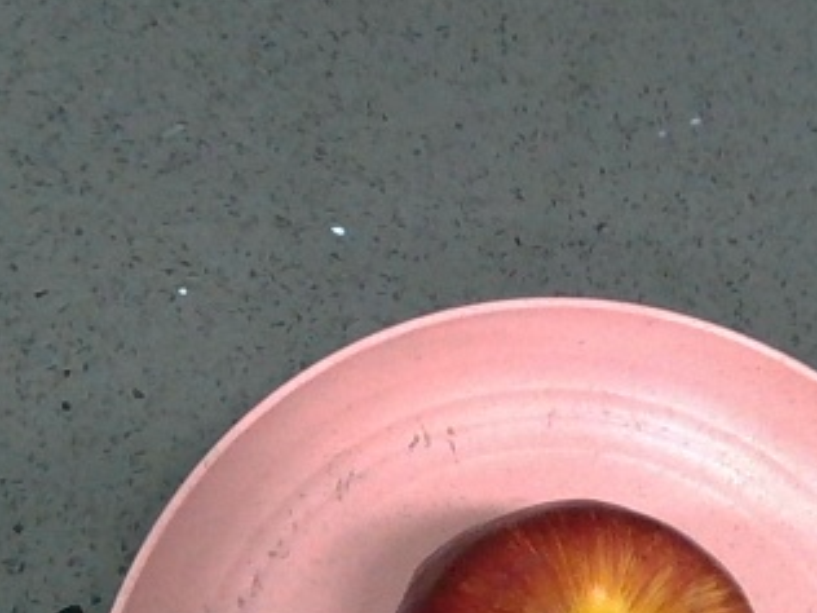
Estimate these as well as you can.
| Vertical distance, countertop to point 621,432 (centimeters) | 1.5 |
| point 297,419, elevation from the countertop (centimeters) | 2.9 |
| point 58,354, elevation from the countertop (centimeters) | 0.0 |
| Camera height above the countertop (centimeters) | 24.8 |
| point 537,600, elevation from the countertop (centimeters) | 7.6 |
